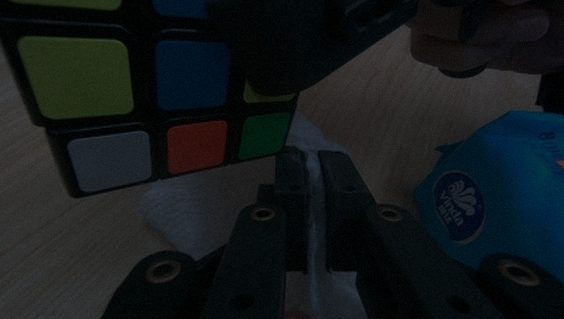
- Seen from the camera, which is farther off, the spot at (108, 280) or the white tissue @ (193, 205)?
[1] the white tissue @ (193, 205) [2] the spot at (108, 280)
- [1]
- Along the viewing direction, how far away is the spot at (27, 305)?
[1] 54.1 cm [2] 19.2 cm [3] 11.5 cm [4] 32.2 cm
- [3]
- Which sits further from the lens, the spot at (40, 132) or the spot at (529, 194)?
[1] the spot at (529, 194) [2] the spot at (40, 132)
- [2]
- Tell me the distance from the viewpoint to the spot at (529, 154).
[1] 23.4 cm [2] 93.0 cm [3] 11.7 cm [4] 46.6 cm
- [3]
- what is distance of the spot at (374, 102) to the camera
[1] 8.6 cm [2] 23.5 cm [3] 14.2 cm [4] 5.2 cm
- [2]
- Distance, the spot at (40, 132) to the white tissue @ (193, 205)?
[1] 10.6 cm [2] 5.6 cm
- [1]
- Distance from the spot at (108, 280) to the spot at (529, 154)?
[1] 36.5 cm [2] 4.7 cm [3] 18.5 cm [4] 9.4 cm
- [3]
